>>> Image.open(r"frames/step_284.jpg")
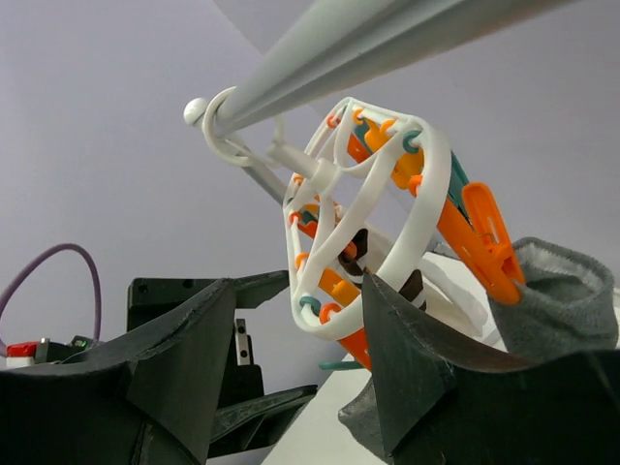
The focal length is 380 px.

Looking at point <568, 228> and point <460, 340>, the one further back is point <568, 228>.
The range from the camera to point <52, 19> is 0.552 metres.
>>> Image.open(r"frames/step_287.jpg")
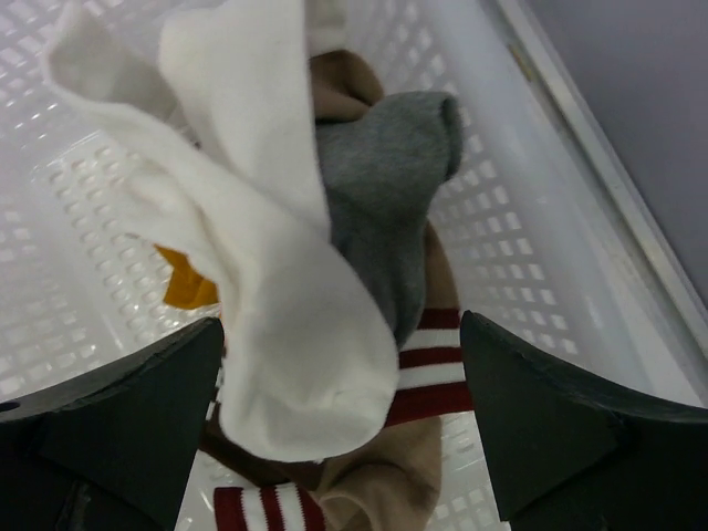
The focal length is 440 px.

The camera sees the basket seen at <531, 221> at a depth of 0.154 metres.
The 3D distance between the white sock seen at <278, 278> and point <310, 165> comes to 0.045 metres.
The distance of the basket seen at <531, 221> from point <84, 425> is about 0.141 metres.
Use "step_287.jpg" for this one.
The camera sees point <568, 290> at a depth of 0.155 metres.
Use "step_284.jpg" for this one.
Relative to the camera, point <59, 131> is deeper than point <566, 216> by 0.090 metres.
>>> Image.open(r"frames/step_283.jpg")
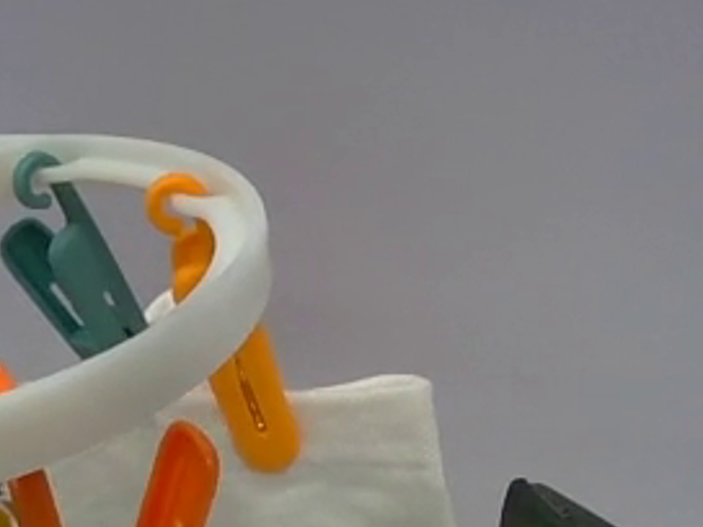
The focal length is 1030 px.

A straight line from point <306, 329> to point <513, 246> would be 0.118 metres long.
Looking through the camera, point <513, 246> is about 0.452 metres away.
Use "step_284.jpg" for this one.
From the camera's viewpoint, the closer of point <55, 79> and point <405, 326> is point <405, 326>.
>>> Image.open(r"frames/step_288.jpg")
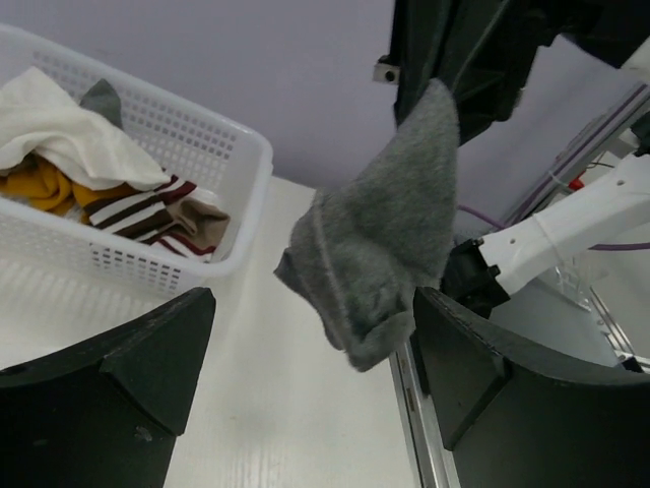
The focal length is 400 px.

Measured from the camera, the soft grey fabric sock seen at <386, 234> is 0.149 metres away.
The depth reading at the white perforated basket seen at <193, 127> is 0.522 metres.
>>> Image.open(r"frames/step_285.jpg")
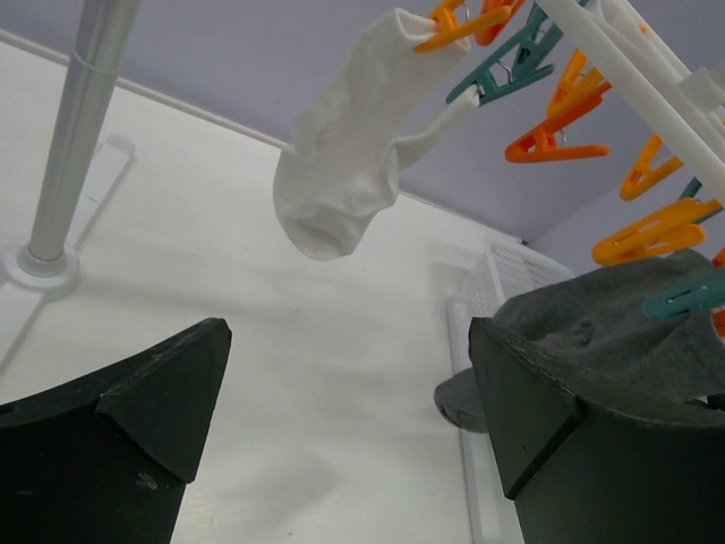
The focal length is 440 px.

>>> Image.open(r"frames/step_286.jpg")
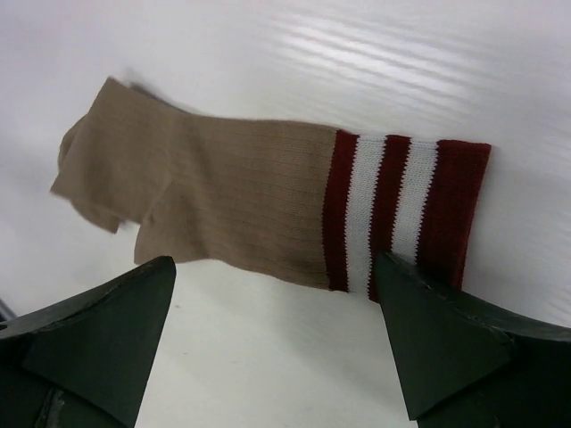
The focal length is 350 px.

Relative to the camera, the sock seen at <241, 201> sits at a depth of 0.176 metres.
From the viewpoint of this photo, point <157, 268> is 0.129 metres away.
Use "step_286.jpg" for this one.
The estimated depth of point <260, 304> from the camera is 0.190 metres.
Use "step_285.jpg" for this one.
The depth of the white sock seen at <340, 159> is 0.311 metres.
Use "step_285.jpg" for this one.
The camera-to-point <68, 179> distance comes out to 0.307 metres.
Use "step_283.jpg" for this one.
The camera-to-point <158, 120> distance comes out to 0.459 metres.
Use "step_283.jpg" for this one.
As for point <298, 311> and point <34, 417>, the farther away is point <298, 311>.
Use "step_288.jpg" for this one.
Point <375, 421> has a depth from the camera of 0.442 metres.
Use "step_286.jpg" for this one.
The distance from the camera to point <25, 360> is 0.065 metres.
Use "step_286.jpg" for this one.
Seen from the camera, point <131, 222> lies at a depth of 0.226 metres.
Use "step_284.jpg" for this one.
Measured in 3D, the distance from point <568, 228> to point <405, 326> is 0.516 metres.
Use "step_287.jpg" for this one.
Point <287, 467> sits 0.228 metres from the camera.
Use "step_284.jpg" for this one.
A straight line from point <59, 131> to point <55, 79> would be 0.074 metres long.
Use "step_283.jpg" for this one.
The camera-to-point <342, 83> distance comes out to 0.426 metres.
